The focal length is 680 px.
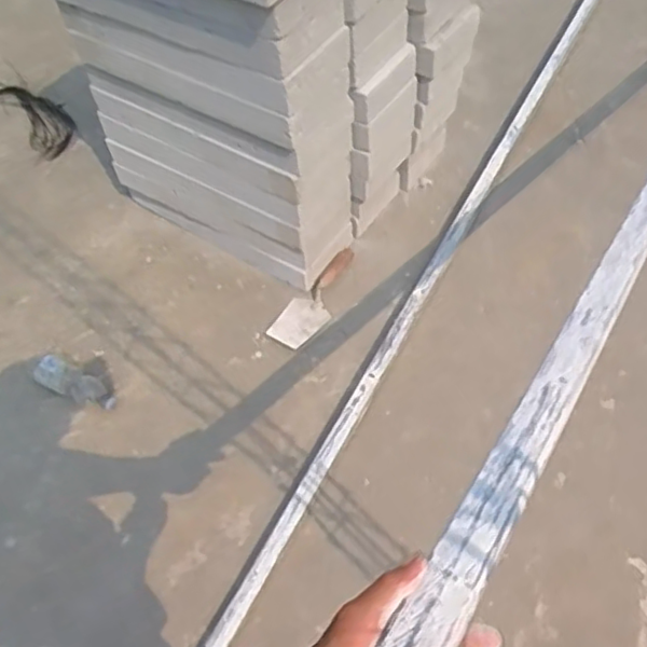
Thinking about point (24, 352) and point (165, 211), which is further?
point (165, 211)

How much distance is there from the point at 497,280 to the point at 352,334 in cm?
37.9

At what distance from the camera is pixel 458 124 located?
2.09 metres

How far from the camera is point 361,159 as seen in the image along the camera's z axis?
154.9cm

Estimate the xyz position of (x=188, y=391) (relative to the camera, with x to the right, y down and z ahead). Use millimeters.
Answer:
(-314, 159, 1586)

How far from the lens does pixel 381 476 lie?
1.42 meters

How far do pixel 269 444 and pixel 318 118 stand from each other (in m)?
0.68

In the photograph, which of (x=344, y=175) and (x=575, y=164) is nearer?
(x=344, y=175)

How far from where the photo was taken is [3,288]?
1.87 m

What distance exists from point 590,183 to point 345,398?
36.89 inches

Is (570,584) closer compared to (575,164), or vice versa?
(570,584)

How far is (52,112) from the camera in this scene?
7.492 ft

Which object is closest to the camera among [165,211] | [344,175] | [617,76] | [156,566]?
[156,566]

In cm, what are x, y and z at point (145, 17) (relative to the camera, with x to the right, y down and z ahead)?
(-34.3, -58.7, 131.2)

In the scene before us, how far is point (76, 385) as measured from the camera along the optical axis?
1563 millimetres

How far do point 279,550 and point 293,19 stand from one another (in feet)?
3.15

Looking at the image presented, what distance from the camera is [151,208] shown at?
1.91 metres

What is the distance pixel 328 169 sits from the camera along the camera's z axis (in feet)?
4.93

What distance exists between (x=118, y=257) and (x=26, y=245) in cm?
28.7

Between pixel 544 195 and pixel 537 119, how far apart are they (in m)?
0.30

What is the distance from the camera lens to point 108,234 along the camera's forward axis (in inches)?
73.26

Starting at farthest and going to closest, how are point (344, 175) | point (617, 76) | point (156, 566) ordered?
point (617, 76) → point (344, 175) → point (156, 566)

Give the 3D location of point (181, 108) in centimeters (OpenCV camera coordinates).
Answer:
(-30.7, -46.6, 148.0)
